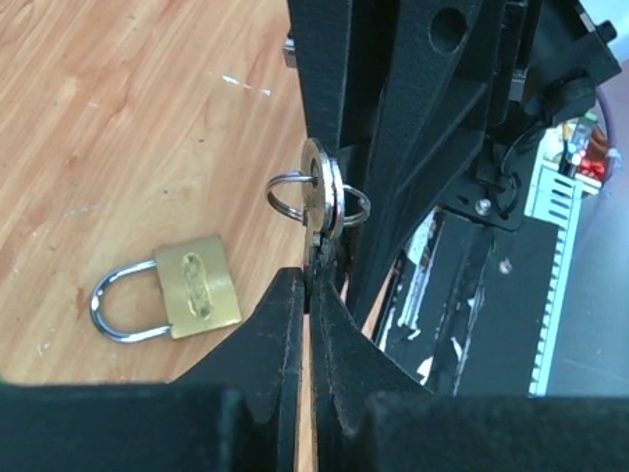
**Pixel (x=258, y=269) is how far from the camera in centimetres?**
45.1cm

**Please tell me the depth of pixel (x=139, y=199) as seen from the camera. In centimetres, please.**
45.5cm

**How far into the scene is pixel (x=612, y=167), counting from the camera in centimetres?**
52.6cm

